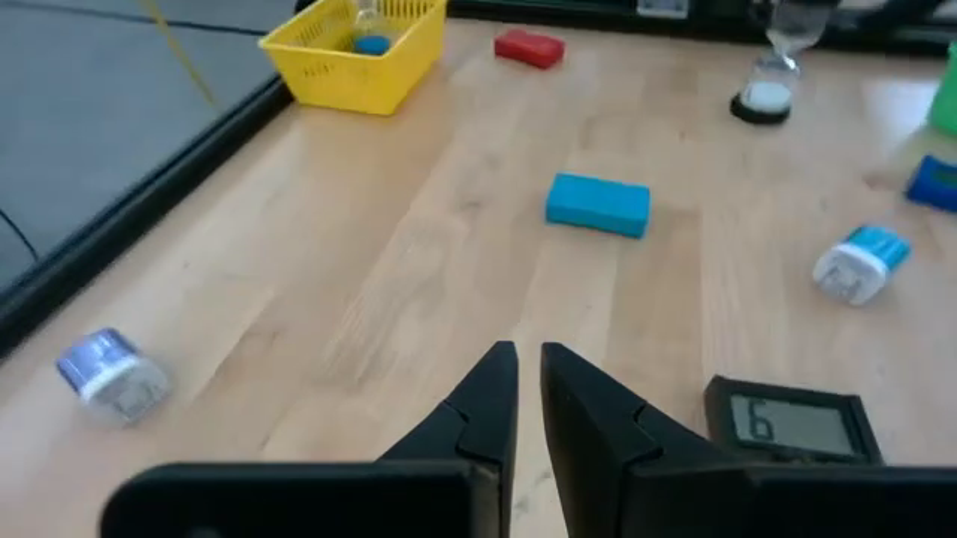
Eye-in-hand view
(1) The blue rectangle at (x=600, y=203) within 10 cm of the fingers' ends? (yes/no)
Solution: no
